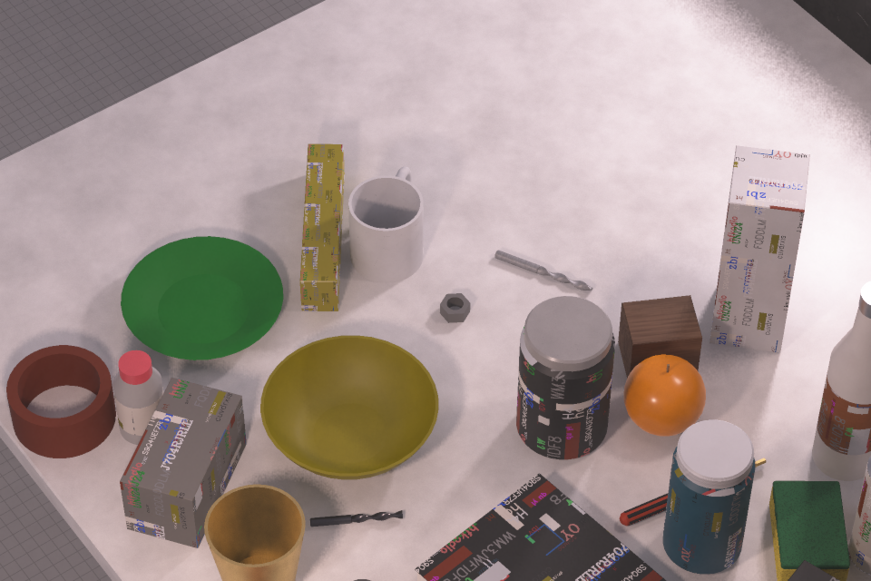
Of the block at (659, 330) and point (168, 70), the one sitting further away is point (168, 70).
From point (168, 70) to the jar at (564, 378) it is 164 cm.
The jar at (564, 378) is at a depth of 223 cm.
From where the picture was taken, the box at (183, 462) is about 224 cm away.
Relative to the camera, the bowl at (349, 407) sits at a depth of 237 cm.
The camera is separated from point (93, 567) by 316 cm.
